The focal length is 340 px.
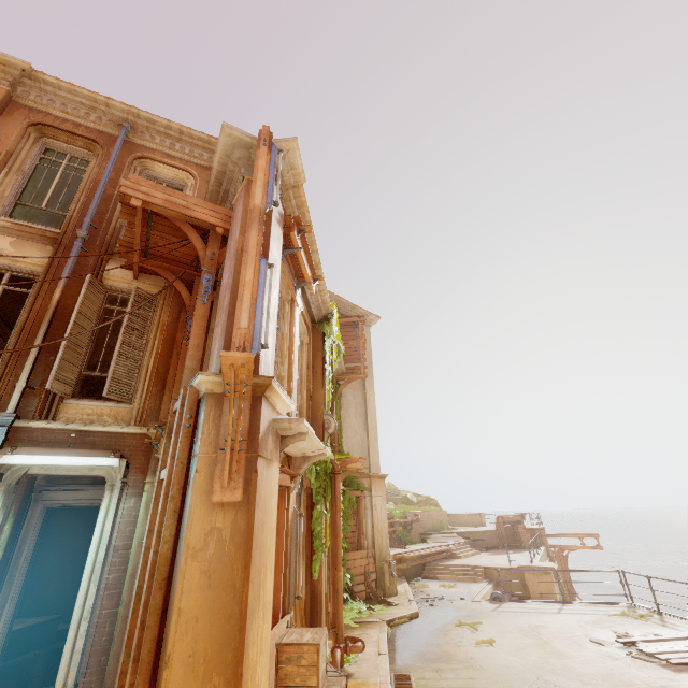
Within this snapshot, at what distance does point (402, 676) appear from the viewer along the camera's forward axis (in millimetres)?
7234

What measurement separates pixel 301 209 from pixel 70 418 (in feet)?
20.1

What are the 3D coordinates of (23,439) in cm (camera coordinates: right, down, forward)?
(-541, 160, 580)

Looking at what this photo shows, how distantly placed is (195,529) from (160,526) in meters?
0.42

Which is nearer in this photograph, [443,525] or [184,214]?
[184,214]

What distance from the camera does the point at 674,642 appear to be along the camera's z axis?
328 inches

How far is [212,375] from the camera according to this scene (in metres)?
4.16

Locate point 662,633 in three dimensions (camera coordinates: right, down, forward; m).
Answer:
(8.56, 7.78, 9.24)

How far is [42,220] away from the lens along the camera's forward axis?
26.1 ft

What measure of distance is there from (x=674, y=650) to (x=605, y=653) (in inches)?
55.5

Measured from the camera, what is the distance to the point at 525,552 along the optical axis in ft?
74.4

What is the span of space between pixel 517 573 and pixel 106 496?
18.6m

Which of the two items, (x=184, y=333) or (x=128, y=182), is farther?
(x=184, y=333)

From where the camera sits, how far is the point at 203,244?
6.46 meters

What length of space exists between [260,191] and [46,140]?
25.7ft

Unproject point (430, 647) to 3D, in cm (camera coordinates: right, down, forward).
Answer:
(221, 777, 880)

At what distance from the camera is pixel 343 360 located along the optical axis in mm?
14930

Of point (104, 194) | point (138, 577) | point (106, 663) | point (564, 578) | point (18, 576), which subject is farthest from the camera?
point (564, 578)

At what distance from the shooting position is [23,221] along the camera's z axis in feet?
24.9

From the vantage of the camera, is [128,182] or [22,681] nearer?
[128,182]

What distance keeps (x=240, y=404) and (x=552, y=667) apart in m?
9.37

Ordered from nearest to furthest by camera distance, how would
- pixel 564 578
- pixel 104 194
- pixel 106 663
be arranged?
pixel 106 663 < pixel 104 194 < pixel 564 578

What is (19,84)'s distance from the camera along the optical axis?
8492mm
